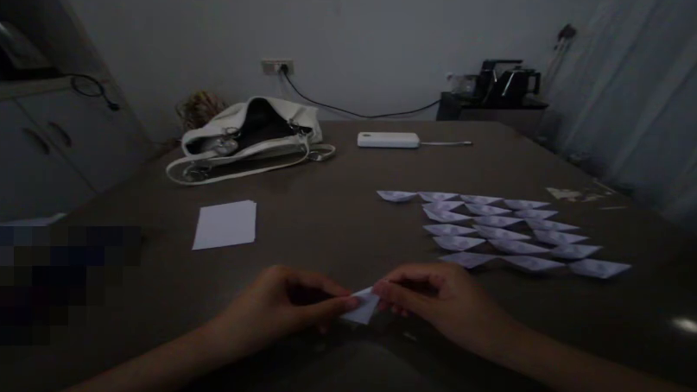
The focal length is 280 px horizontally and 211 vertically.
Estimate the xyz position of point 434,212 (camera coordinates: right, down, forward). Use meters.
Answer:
(0.125, 0.030, 0.402)

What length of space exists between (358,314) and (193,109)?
1.447m

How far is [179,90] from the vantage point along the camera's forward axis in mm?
1481

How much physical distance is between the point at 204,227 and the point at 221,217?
1.10 inches

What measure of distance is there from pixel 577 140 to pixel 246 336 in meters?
1.589

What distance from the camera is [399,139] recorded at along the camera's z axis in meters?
0.650

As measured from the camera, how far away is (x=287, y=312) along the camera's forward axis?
0.225 metres

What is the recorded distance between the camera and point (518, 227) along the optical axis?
370mm

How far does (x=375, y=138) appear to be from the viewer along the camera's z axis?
2.149ft

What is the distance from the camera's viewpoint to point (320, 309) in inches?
9.17

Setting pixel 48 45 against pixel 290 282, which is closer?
pixel 290 282

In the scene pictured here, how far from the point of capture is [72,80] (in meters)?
0.932

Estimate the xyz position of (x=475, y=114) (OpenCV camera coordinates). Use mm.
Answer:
(569, -487, 1185)

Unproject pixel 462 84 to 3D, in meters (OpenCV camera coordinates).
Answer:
(0.539, -0.706, 1.232)

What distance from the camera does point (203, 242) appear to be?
369mm

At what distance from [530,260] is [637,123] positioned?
118.0cm

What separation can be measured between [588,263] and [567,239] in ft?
0.142

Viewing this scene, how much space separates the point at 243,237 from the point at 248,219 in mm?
42

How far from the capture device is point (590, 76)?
1133 millimetres
